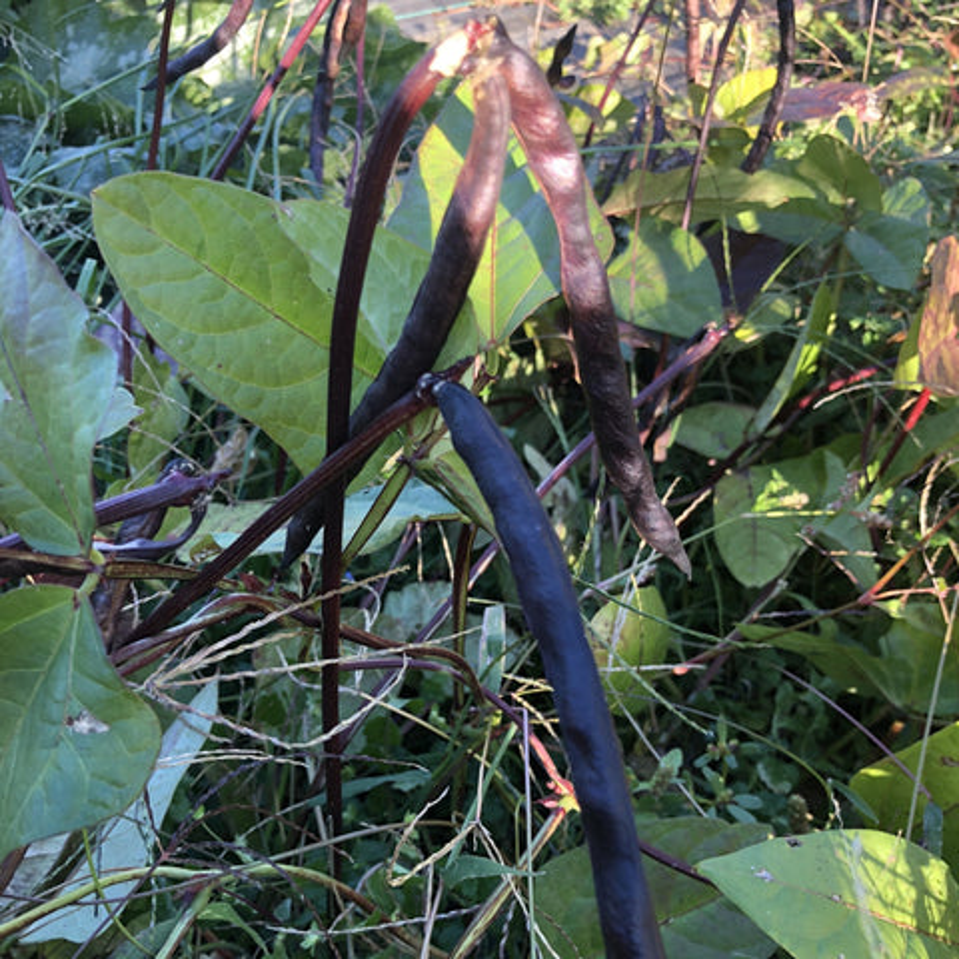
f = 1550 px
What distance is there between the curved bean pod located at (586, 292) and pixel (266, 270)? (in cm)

11.0 cm

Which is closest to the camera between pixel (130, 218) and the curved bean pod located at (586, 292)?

the curved bean pod located at (586, 292)

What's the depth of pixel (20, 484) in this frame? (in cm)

39.5 cm

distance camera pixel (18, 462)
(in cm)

39.5 cm

